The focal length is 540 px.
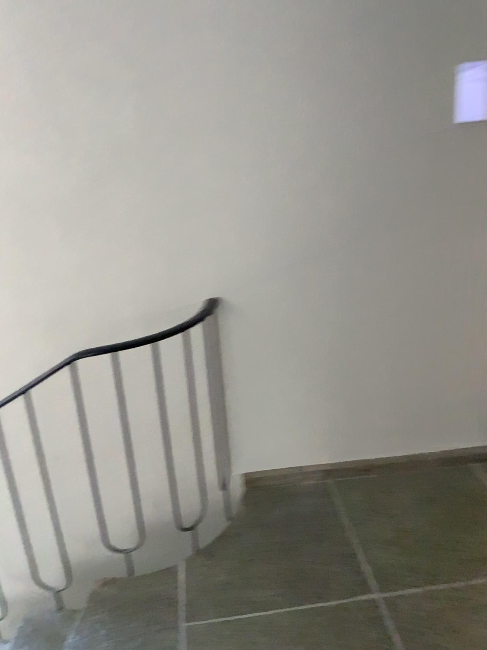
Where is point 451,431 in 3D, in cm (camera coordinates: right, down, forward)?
(96, 52, 248)

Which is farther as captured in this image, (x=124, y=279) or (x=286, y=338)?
(x=286, y=338)

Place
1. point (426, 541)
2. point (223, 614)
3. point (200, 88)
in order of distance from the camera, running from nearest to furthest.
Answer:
point (223, 614)
point (200, 88)
point (426, 541)

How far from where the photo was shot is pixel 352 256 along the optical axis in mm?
2180

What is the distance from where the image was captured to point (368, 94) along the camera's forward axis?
198 centimetres

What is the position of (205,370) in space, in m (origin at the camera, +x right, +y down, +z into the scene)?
(-0.16, 0.22, 2.29)

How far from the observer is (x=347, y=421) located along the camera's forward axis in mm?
2430

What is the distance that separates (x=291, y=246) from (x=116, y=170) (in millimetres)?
726

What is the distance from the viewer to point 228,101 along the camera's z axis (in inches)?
76.5

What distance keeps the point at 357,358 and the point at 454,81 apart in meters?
1.14

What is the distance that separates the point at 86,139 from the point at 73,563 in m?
1.80

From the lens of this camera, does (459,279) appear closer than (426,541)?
No

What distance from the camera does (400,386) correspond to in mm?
2385

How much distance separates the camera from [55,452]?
7.70ft

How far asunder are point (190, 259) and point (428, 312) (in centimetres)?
103

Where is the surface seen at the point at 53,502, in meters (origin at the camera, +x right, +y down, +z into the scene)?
(-0.84, 0.82, 2.38)

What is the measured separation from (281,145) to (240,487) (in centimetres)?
150

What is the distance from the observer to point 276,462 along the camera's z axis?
248 centimetres

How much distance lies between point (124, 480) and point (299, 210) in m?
1.40

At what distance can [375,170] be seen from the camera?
2078 millimetres

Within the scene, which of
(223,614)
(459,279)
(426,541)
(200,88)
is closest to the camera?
(223,614)

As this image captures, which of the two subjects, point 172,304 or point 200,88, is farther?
point 172,304

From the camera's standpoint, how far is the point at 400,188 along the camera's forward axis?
2109 mm
